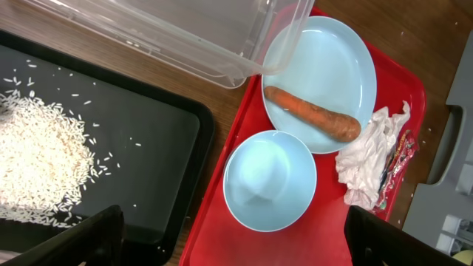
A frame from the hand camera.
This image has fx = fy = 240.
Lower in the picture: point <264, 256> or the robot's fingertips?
In the picture, point <264, 256> appears lower than the robot's fingertips.
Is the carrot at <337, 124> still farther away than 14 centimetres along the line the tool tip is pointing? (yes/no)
Yes.
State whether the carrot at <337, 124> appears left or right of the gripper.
Aligning the TCP with the carrot at <337, 124> requires a shift to the right.
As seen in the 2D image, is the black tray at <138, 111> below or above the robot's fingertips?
The black tray at <138, 111> appears above the robot's fingertips in the 2D image.
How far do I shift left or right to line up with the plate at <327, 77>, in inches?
Lining my fingers up with the plate at <327, 77> takes a sideways move of 5.2 inches to the right.
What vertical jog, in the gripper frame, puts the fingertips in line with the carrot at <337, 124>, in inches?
The gripper's vertical error to the carrot at <337, 124>, expressed in its own frame, is 2.2 inches down.
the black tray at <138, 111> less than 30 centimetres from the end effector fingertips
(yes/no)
Yes.
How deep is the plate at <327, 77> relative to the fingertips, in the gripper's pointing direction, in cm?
For the fingertips to be even with the plate at <327, 77>, the arm must advance 27.5 centimetres.
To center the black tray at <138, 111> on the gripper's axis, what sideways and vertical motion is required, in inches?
To line the gripper up with the black tray at <138, 111> in its own frame, it should move 4.4 inches to the left and 1.0 inches down.
